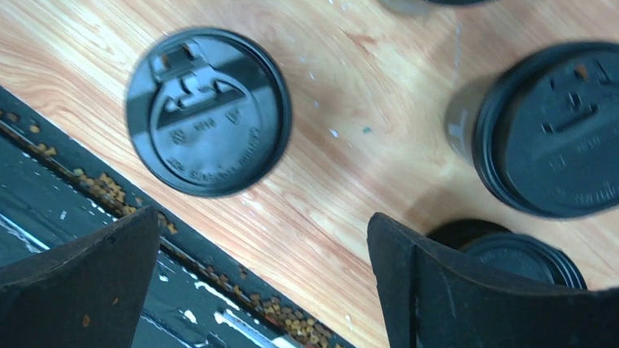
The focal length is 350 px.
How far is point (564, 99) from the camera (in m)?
0.161
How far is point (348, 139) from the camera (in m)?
0.276
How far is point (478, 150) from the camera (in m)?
0.181
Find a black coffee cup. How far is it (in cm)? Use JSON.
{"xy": [536, 121], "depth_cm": 16.3}
